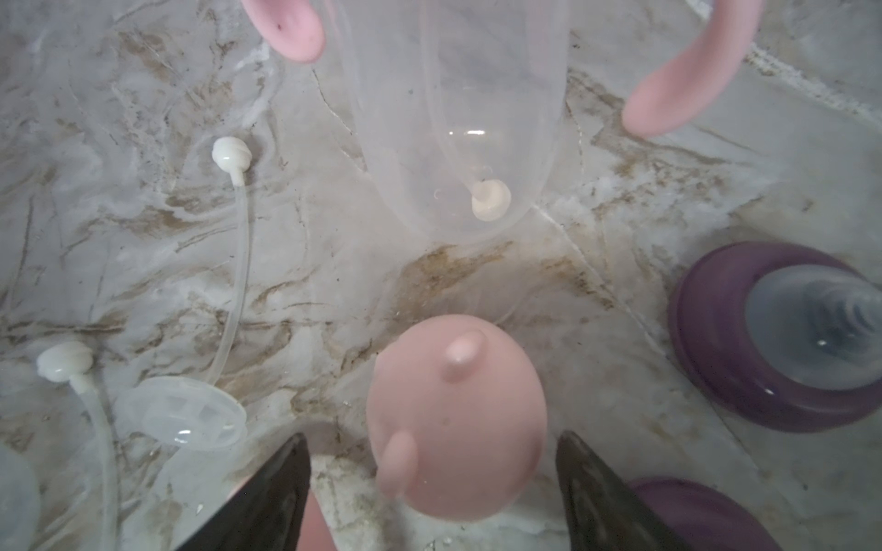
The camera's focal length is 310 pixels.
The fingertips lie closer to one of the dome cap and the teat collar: the dome cap.
